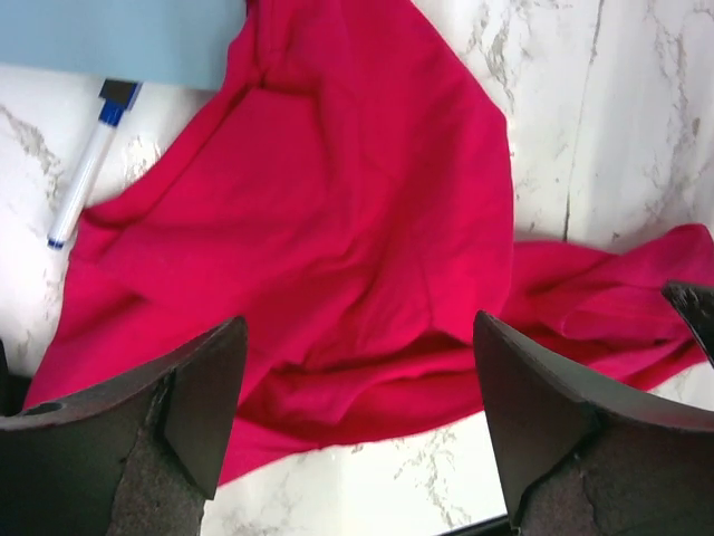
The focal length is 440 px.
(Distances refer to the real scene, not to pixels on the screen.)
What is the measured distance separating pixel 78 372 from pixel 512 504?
23.5 cm

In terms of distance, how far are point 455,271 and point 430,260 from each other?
0.017 meters

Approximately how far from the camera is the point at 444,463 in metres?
0.396

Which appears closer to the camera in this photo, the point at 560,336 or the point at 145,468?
the point at 145,468

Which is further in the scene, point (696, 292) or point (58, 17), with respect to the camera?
point (696, 292)

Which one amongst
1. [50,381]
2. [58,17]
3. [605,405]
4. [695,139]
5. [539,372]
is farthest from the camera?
[695,139]

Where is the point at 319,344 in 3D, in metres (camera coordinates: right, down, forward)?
(-0.029, 0.049, 0.288)

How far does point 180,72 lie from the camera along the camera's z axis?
21.4 centimetres

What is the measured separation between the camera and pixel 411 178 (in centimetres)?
26.5

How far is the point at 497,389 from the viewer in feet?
0.403

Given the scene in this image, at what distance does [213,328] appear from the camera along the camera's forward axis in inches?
5.15

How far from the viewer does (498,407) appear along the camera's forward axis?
0.400ft

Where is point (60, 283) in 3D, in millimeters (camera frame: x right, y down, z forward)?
(-170, 7, 243)

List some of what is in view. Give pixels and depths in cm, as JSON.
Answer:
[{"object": "flat light-blue board", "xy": [112, 39], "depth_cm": 20.3}]

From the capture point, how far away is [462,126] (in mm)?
254

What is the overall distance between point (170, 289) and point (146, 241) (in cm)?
2.9

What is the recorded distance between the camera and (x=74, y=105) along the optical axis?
0.215 metres
